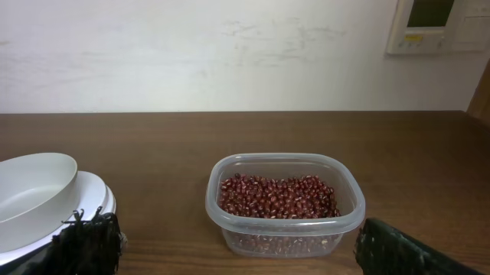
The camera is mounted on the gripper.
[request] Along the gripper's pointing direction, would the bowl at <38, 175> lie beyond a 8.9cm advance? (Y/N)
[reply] Y.
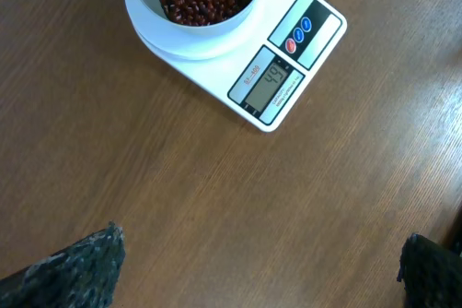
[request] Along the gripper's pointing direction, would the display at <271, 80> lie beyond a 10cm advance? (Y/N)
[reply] Y.
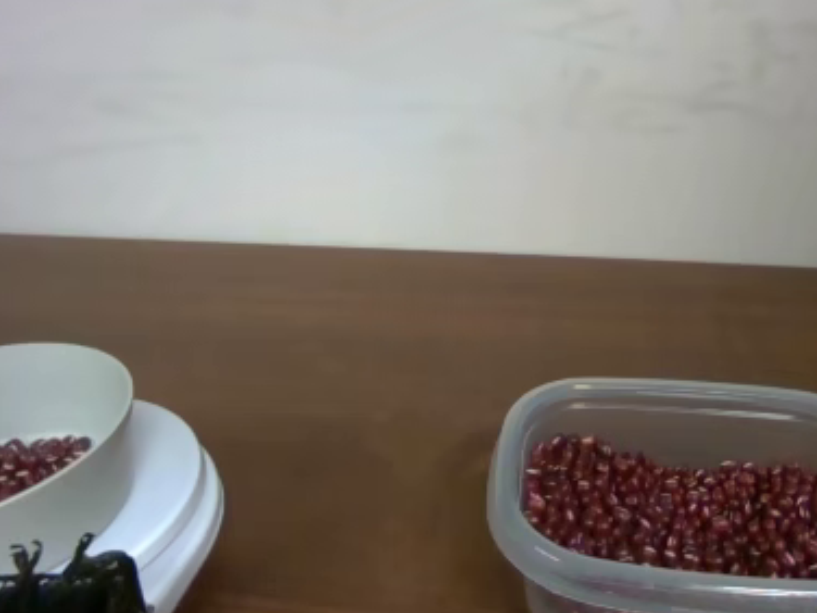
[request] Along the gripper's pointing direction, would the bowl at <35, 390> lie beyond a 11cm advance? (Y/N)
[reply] Y.
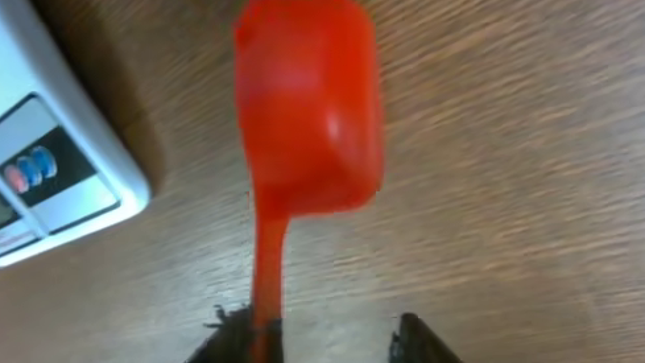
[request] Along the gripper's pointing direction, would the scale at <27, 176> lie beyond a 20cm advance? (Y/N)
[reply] N.
